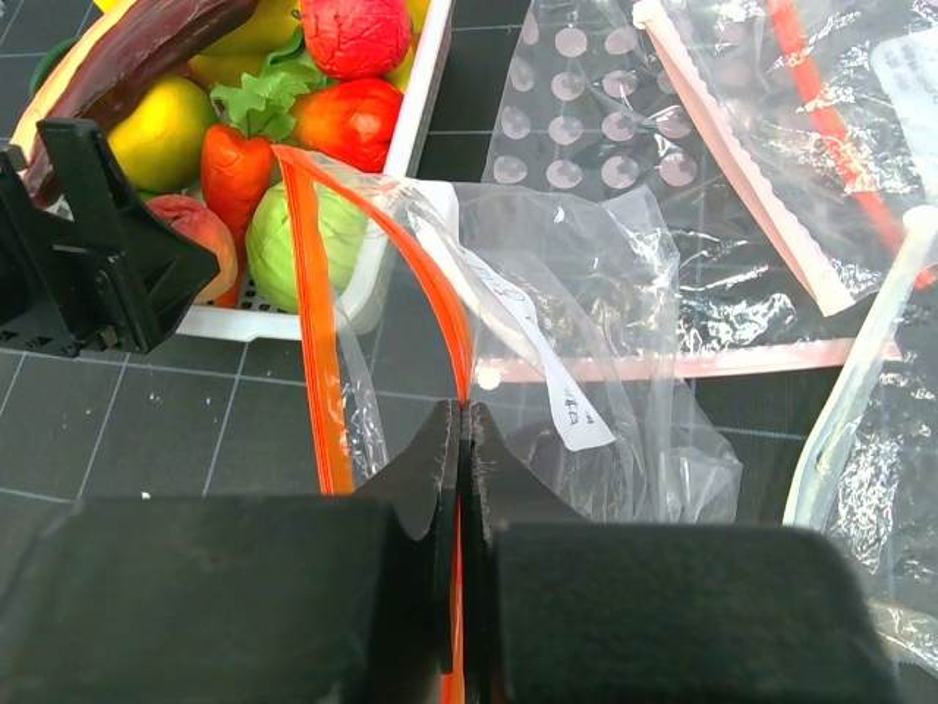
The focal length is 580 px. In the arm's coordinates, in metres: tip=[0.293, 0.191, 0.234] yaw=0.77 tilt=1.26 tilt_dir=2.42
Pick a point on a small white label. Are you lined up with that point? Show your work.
Small white label: at (903, 62)
Where the gripper would land, going straight down: (460, 420)
Offset right in the image ~ 0.229 m
Offset up in the image ~ 0.252 m
Image right, in the arm's axes = (cos(yaw), sin(yaw)) = (cos(0.77), sin(0.77)) = (0.718, 0.696)
Image up, in the arm's axes = (-sin(yaw), cos(yaw)) = (-0.696, 0.718)
Move = offset right * image right + offset up * image up = 0.229 * (0.718, 0.696) + 0.252 * (-0.696, 0.718) = (-0.011, 0.340) m
Goal = tip + move = (0.293, 0.191) + (-0.011, 0.340) = (0.282, 0.531) m
Length of the move = sqrt((-0.011)**2 + 0.340**2) = 0.340 m
Lined up (within 0.02 m)? 0.340 >= 0.02, so no
